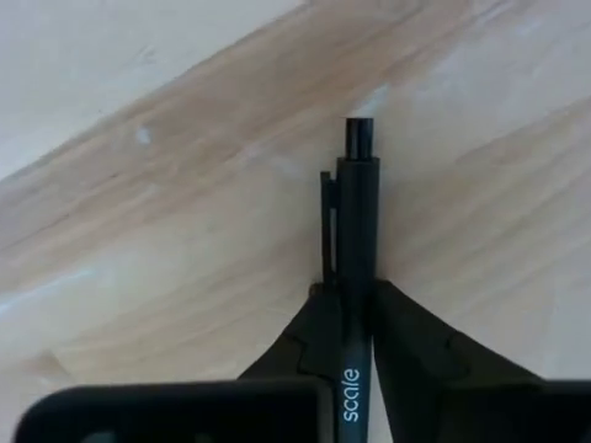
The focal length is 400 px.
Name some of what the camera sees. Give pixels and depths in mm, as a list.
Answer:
- wooden table (106,185): 82 mm
- slim black plastic pen (355,234): 78 mm

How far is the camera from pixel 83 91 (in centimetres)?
7.7

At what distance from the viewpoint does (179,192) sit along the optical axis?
0.081 m

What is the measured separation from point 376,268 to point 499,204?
0.089ft

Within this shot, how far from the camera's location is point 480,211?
7.5 cm

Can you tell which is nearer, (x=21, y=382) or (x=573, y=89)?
(x=573, y=89)

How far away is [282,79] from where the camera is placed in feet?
0.239

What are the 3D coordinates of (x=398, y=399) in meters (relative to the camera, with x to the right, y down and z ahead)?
(0.020, 0.035, 0.077)

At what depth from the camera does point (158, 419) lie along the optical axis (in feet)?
0.118

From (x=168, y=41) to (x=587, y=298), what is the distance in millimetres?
96

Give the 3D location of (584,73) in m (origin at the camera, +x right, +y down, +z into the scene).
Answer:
(0.051, -0.026, 0.067)

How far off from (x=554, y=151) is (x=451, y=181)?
19mm

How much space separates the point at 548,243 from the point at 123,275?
0.287ft

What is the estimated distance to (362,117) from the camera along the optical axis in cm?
7.3

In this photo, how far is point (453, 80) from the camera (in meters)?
0.070

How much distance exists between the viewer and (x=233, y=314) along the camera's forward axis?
0.284ft
